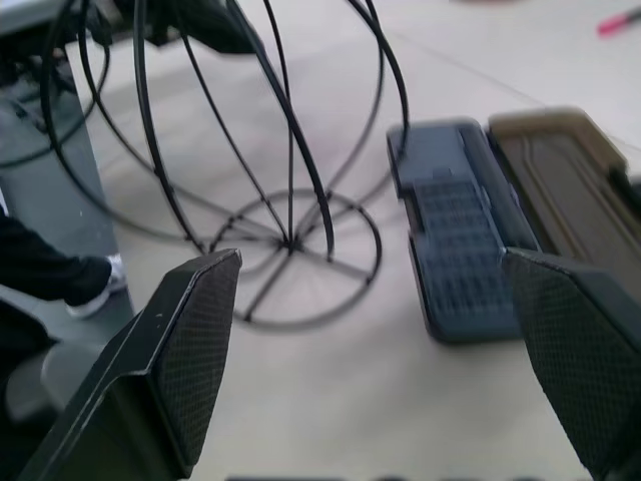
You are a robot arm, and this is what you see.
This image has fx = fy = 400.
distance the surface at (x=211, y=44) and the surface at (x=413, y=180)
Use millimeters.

Estimated: 174 millimeters.

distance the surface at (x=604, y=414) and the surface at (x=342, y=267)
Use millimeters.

Estimated: 207 millimeters.

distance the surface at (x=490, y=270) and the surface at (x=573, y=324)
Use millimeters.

Estimated: 171 millimeters.

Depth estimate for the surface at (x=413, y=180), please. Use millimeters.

297 millimeters from the camera.

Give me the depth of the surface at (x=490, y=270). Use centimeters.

Its depth is about 23.4 centimeters.

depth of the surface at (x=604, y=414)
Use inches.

2.6 inches.

